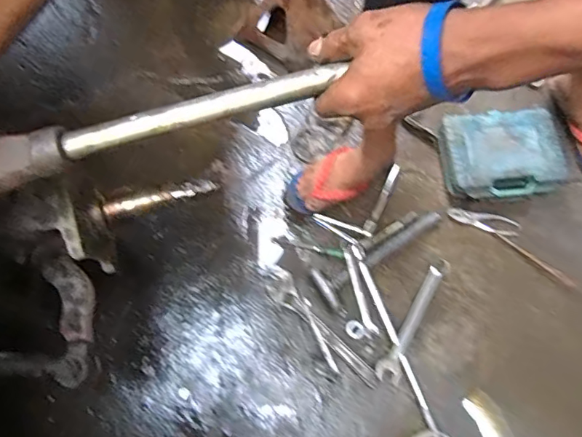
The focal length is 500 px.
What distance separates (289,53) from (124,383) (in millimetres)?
744

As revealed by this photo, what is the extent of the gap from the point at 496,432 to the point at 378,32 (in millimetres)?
841

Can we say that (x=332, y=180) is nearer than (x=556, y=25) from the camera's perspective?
No

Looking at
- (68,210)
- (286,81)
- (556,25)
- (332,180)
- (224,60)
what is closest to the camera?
(556,25)

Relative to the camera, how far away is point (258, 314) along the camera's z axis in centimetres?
97.7

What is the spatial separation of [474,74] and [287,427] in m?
0.783

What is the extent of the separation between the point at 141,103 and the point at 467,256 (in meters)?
0.771

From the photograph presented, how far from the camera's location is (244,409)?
0.933 meters

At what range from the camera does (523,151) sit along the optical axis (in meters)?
1.034

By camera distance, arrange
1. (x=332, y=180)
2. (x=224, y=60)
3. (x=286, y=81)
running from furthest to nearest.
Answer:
(x=224, y=60) → (x=332, y=180) → (x=286, y=81)

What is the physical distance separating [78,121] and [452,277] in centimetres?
88.2

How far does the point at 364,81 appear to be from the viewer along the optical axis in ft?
1.121

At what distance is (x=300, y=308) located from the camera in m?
0.981

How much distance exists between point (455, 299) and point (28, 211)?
32.48 inches

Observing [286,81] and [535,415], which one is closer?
[286,81]

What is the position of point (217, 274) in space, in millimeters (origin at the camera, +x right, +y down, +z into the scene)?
(-148, 111, 999)

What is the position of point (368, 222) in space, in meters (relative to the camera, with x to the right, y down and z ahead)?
(0.158, 0.008, 1.025)

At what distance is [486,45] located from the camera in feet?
1.006

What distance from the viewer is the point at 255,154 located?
1.066 metres

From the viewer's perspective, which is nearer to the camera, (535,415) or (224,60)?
(535,415)

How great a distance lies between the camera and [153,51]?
44.41 inches

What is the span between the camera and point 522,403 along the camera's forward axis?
933 millimetres

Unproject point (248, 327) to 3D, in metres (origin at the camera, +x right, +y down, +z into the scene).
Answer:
(-0.083, 0.211, 0.969)
